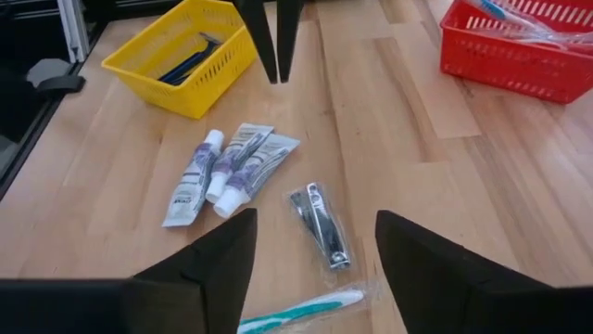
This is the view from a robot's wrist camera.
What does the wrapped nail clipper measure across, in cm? 2.1 cm
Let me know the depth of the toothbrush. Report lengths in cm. 19.8 cm
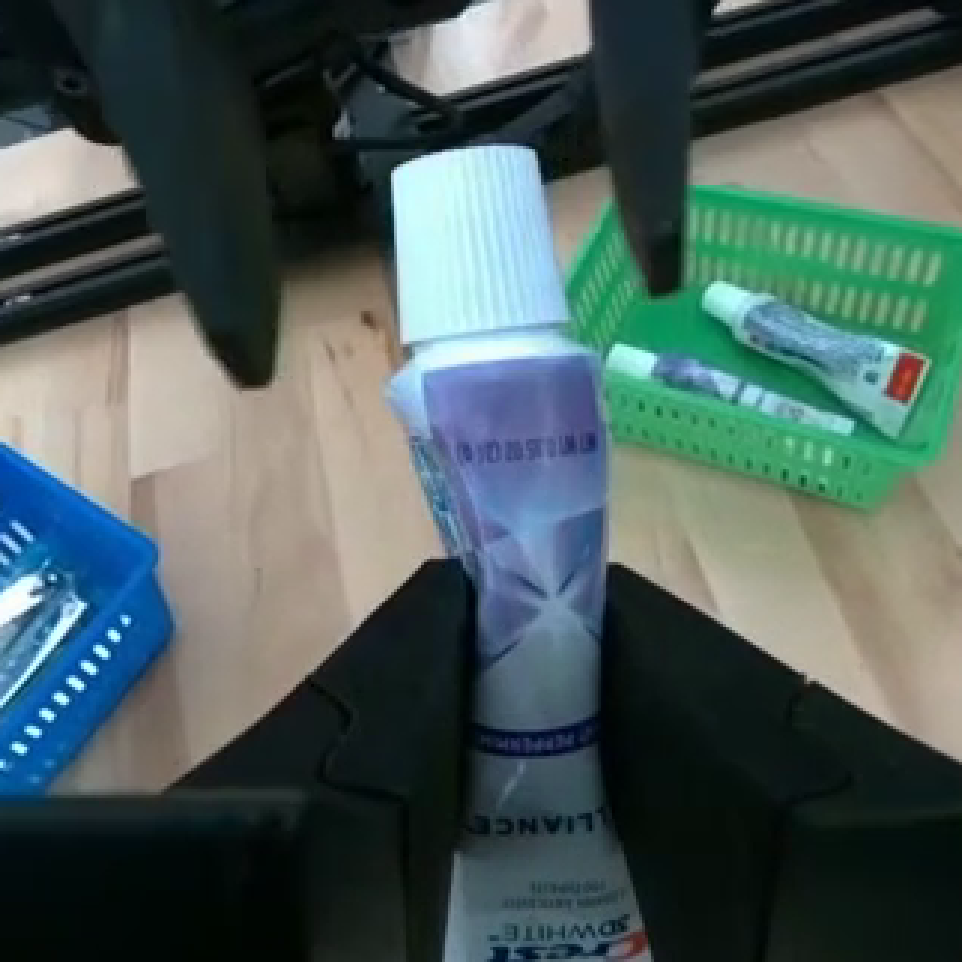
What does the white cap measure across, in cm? 1.5 cm
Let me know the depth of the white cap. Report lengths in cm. 9.1 cm
